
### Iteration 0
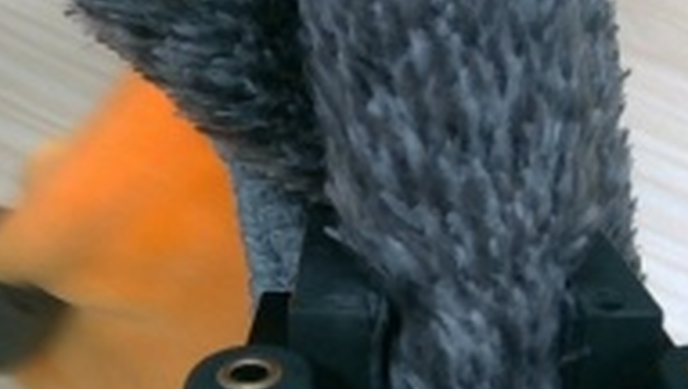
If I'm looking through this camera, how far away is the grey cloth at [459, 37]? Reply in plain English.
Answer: Relative to the camera, the grey cloth at [459, 37] sits at a depth of 0.071 m.
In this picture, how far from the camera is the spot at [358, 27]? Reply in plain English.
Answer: Seen from the camera, the spot at [358, 27] lies at a depth of 0.073 m.
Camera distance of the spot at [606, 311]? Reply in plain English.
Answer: The estimated depth of the spot at [606, 311] from the camera is 0.073 m.
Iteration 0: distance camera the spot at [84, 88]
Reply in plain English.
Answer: Judging by eye, the spot at [84, 88] is 0.288 m from the camera.

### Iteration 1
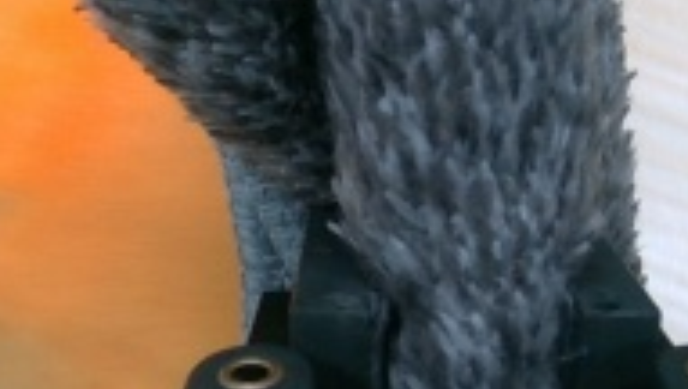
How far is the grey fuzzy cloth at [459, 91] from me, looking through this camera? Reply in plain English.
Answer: The z-distance from the camera to the grey fuzzy cloth at [459, 91] is 0.074 m.
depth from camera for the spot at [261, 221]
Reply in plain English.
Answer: Seen from the camera, the spot at [261, 221] lies at a depth of 0.105 m.
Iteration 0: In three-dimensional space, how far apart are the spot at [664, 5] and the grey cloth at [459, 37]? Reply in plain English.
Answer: The spot at [664, 5] and the grey cloth at [459, 37] are 0.276 m apart.
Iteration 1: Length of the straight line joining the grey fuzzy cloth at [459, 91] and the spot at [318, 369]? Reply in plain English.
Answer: From the grey fuzzy cloth at [459, 91] to the spot at [318, 369] it is 0.030 m.
